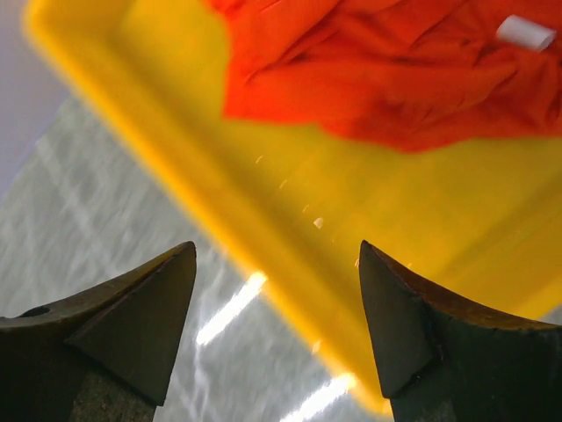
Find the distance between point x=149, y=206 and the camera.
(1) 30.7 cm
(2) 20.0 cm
(1)
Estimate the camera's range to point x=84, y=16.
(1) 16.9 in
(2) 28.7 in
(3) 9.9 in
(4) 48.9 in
(3)
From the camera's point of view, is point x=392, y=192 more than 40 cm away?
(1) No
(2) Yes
(1)
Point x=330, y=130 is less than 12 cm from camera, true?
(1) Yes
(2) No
(2)
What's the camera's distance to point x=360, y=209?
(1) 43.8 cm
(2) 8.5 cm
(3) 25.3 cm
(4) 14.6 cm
(3)
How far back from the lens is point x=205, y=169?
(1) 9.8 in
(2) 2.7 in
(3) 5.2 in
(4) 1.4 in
(1)
